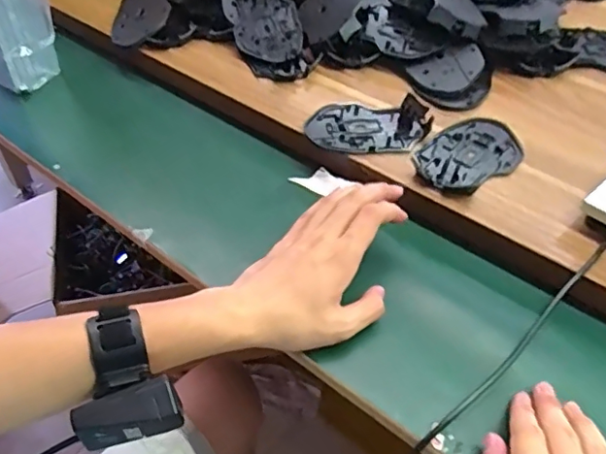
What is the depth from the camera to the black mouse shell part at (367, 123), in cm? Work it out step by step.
Edges: (305, 135), (432, 118)
Physical size parallel to the image plane ≈ 12.3 cm
Apparent size = √((432 - 305)² + (135 - 118)²) = 128 px
Focal length ≈ 550 px
Depth = focal length · physical size / apparent size = 550 · 12.3 / 128 = 52.9 cm
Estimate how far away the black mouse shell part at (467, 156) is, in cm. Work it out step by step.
Edges: (419, 179), (512, 132)
Physical size parallel to the image plane ≈ 9.6 cm
Apparent size = √((512 - 419)² + (179 - 132)²) = 104 px
Depth = focal length · physical size / apparent size = 550 · 9.6 / 104 = 50.8 cm
